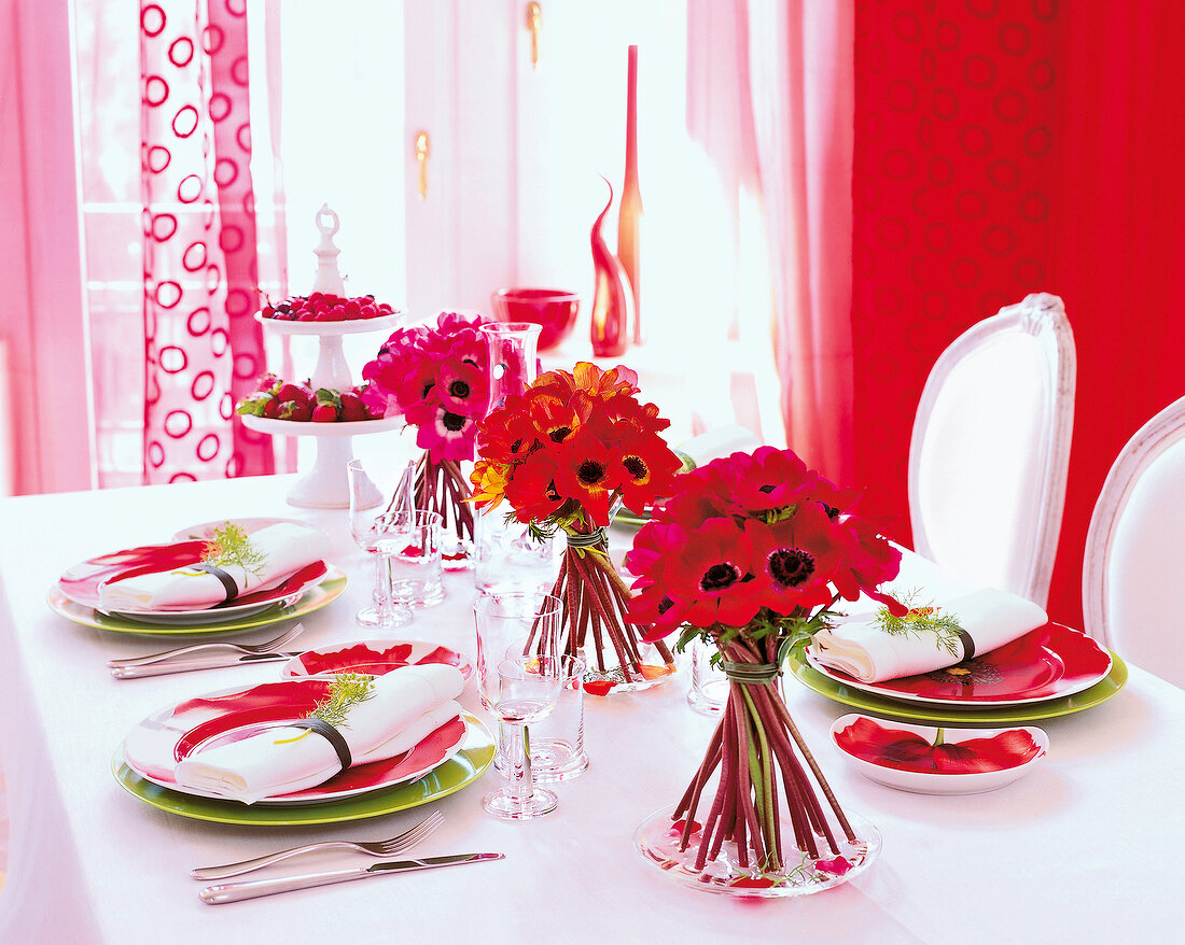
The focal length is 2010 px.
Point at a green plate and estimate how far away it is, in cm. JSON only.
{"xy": [335, 809], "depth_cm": 154.0}
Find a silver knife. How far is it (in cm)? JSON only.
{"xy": [331, 876], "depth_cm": 146.9}
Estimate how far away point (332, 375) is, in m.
2.561
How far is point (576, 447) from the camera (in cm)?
179.1
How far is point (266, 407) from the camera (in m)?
2.507
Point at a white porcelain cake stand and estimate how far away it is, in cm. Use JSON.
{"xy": [333, 379], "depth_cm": 256.1}
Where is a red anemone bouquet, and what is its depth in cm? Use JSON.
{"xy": [754, 614], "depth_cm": 142.1}
